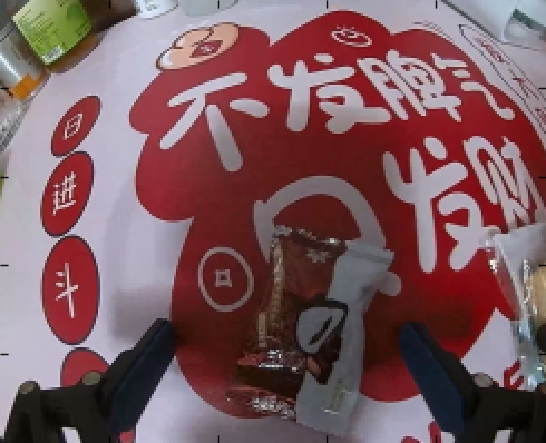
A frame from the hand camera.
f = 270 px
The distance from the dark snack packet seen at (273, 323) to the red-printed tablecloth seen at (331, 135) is 104 millimeters.
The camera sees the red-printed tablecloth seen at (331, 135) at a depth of 144 millimeters.
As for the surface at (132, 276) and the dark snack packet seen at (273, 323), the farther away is the surface at (132, 276).
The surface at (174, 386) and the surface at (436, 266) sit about 140 millimeters from each other.
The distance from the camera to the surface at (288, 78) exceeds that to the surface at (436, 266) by 47 millimeters.
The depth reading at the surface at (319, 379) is 92 millimeters.
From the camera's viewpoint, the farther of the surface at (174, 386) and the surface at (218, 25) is the surface at (218, 25).
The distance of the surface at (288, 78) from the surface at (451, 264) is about 150 millimeters.
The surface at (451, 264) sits 115 millimeters from the camera.
